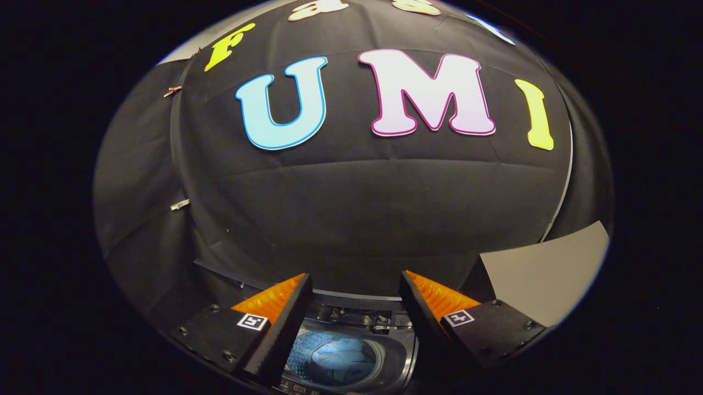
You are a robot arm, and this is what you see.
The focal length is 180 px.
Which one's further back, the spot at (x=438, y=124) or the spot at (x=211, y=259)?
Answer:
The spot at (x=211, y=259).
Quick one: the spot at (x=264, y=232) nearer the lens than the spot at (x=464, y=191)?
Answer:
No.
From the camera's point of view, is the spot at (x=241, y=212) or the spot at (x=397, y=79) farther away?
Answer:
The spot at (x=241, y=212).
please estimate depth for the spot at (x=351, y=238)
A rough figure will do.
Answer:
About 57 cm.
Please compute the straight-line distance between the spot at (x=438, y=124) and the spot at (x=464, y=191). A rough figure will do.
Answer:
About 22 cm.
Can you measure the spot at (x=264, y=232) to the spot at (x=211, y=259)? A rough figure will do.
Answer:
About 45 cm.
